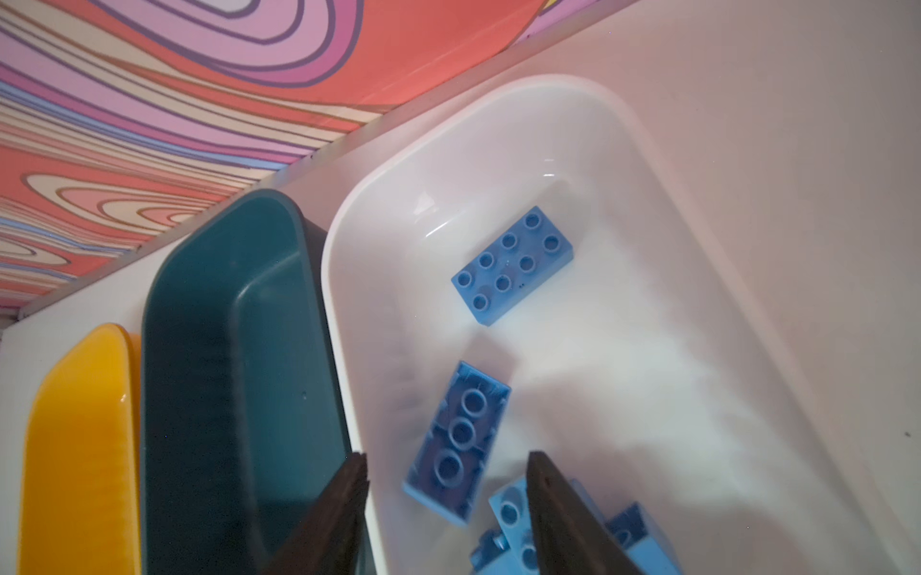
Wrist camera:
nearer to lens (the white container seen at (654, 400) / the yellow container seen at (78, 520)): white container
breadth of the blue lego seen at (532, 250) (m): 0.034
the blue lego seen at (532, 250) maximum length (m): 0.063
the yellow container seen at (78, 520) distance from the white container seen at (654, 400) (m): 0.469
